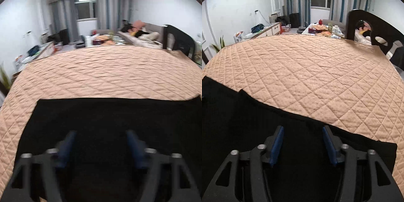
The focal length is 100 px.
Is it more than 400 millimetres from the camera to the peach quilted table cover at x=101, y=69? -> no
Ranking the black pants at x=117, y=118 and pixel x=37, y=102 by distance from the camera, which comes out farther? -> pixel x=37, y=102
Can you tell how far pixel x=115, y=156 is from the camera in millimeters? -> 102 millimetres
